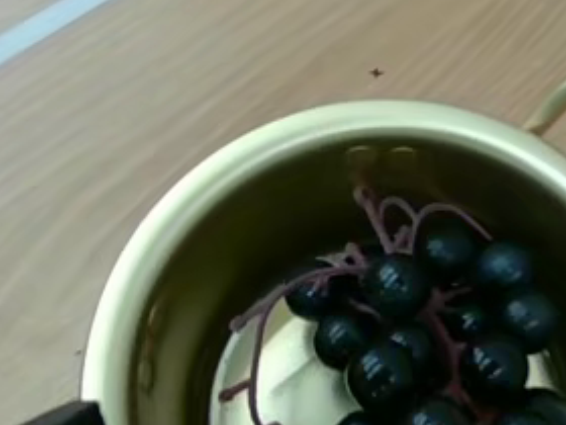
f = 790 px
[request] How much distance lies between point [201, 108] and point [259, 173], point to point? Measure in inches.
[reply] 3.9
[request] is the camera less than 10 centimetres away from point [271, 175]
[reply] No.
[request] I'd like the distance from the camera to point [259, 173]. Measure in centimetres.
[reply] 23.5
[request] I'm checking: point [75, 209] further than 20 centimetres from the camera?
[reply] Yes.
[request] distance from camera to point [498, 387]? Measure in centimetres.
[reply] 20.6
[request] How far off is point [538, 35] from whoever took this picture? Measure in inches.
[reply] 12.9
